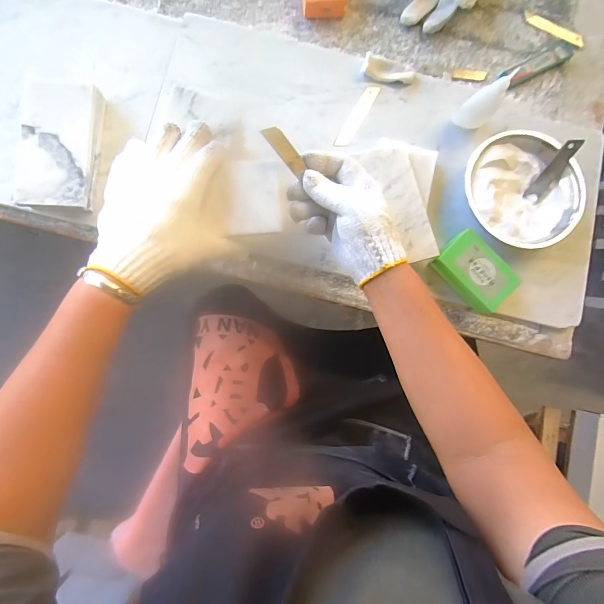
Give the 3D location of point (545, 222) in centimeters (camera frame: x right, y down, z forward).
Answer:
(31.1, -10.1, 44.3)

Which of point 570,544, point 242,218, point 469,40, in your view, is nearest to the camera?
point 570,544

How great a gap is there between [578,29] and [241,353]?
69.9cm

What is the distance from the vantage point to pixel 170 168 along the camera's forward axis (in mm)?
317

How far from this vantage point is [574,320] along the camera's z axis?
0.466 metres

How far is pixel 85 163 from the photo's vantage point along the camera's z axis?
393 mm

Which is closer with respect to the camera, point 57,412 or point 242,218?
point 57,412

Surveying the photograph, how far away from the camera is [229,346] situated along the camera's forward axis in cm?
51.4

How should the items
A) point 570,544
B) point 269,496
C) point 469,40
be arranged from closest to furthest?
point 570,544 → point 269,496 → point 469,40

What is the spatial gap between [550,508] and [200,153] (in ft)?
1.370

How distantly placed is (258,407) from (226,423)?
4.8 cm

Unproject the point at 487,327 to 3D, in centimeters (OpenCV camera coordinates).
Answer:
(24.8, 3.5, 46.4)

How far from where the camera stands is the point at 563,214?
441mm

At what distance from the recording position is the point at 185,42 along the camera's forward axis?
0.454 m

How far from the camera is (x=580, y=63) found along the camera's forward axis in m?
0.507

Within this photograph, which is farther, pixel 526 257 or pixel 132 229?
pixel 526 257

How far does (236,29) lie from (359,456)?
578 millimetres

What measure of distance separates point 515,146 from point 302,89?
0.289m

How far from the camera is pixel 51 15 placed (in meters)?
0.442

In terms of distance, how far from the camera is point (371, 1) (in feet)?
1.603

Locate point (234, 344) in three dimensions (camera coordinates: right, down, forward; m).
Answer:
(-0.102, 0.064, 0.514)

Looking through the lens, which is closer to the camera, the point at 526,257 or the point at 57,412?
the point at 57,412

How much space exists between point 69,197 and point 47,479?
0.973 ft
